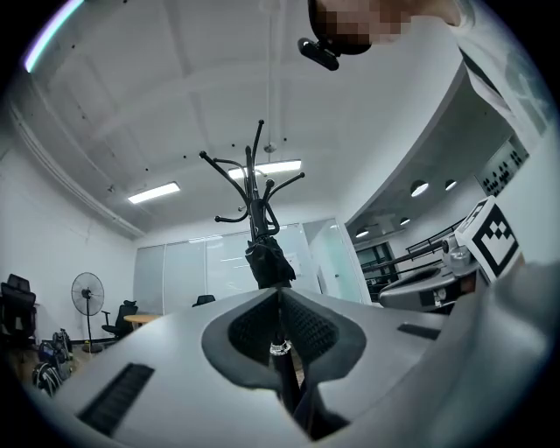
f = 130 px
- I need to know: is pixel (x=248, y=276) over 6 meters from the camera?
A) No
B) Yes
- A) No
- I'm wondering how far pixel (x=254, y=189) is from pixel (x=344, y=297).
A) 1.81 meters
B) 3.43 meters
- B) 3.43 meters
- What is the range offset of pixel (x=344, y=297) behind pixel (x=291, y=178)?
A) 2.26 meters
B) 1.26 meters
- A) 2.26 meters
- From this vantage point, how far off is pixel (x=254, y=189)?
A) 0.44 meters
B) 0.89 meters
C) 0.22 meters
- A) 0.44 meters
